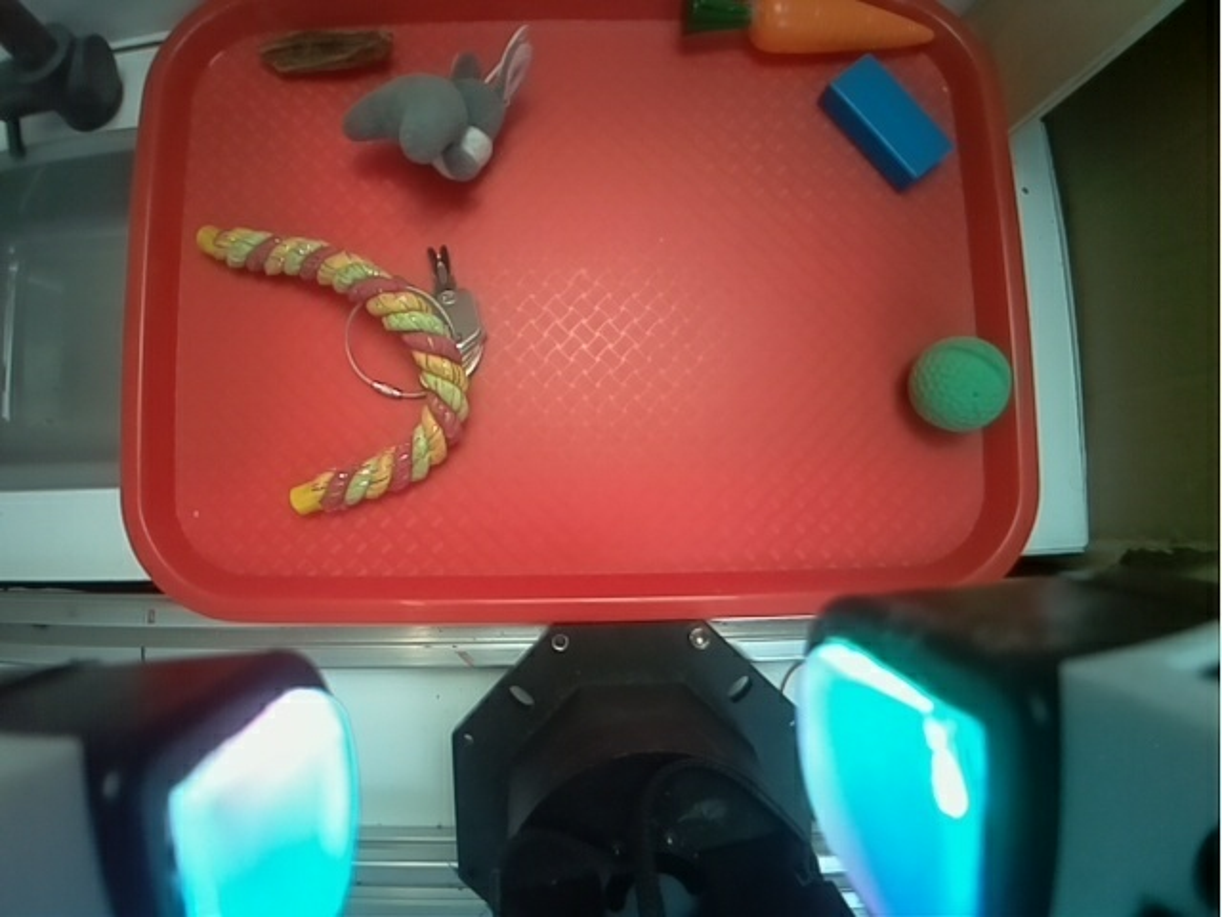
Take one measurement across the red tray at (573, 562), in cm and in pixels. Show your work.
Physical span ~ 42.1 cm
Opposite edges: (128, 311), (1024, 311)
Span in pixels = 1024 - 128 = 896 px
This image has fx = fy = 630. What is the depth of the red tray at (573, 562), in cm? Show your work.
Distance from the camera = focal length * physical span / span in pixels = 630 * 42.1 / 896 = 29.6 cm
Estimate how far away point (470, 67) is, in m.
0.290
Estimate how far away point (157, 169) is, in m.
0.283
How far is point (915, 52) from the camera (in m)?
0.306
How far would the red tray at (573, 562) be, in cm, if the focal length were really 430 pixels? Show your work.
Distance from the camera = focal length * physical span / span in pixels = 430 * 42.1 / 896 = 20.2 cm
